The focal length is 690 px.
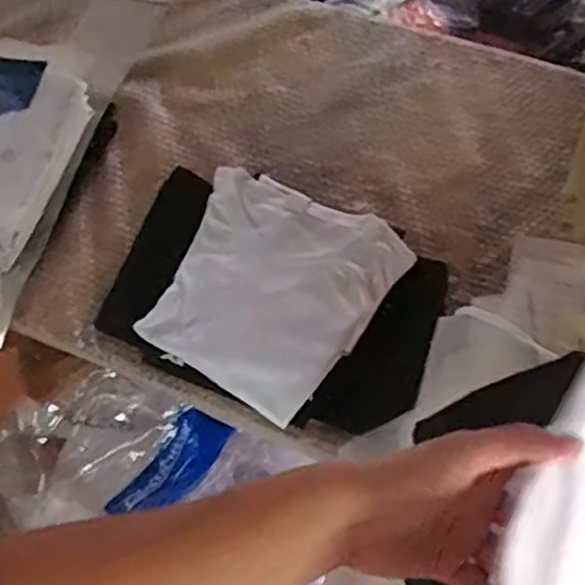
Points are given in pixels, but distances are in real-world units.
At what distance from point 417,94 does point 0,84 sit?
1.969 feet

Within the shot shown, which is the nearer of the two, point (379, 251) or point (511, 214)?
point (379, 251)

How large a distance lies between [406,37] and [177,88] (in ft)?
1.144

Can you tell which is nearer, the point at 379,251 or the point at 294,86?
the point at 379,251

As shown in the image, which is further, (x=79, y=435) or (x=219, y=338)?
(x=79, y=435)

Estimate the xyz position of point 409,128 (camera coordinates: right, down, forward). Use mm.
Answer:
(164, -230, 967)

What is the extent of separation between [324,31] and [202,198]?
36.6 cm

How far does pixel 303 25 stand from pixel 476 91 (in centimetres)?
28.5

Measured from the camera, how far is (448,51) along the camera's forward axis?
1.009m

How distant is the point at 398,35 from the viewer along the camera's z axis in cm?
102.7

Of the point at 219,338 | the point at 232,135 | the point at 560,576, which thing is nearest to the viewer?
the point at 560,576

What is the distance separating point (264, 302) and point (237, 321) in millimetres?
38

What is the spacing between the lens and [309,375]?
756 millimetres

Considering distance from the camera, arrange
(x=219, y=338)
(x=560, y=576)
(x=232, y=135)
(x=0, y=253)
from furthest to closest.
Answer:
1. (x=232, y=135)
2. (x=0, y=253)
3. (x=219, y=338)
4. (x=560, y=576)

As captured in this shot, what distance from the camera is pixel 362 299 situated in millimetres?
802

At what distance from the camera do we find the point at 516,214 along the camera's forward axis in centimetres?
90.9

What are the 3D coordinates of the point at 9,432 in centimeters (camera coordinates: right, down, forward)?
(-43.6, 21.6, 105.0)

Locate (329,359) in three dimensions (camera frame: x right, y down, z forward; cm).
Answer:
(4.1, 7.4, 76.4)

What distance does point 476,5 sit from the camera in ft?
6.156

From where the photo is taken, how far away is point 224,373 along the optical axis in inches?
30.33

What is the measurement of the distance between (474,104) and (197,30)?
17.23 inches

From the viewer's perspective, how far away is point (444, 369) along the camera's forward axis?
75.1cm

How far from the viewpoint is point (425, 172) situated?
3.096ft
